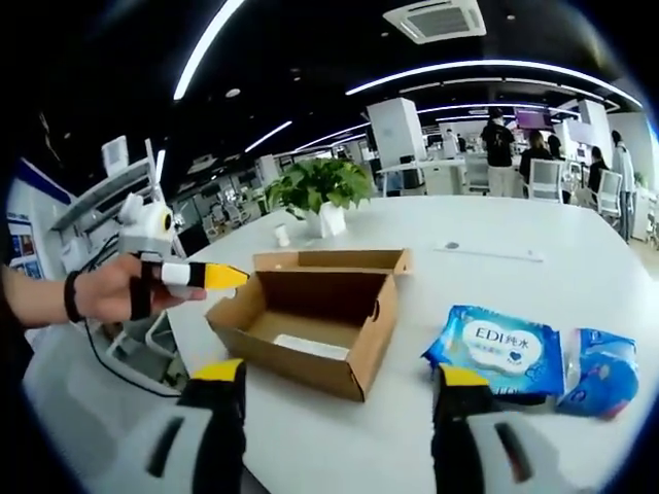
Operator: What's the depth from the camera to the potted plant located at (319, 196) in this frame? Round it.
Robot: roughly 64 cm
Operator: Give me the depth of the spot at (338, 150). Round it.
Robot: roughly 560 cm
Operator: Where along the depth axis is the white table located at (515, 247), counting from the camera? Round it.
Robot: roughly 40 cm
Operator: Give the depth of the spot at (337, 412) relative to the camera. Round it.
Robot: roughly 22 cm
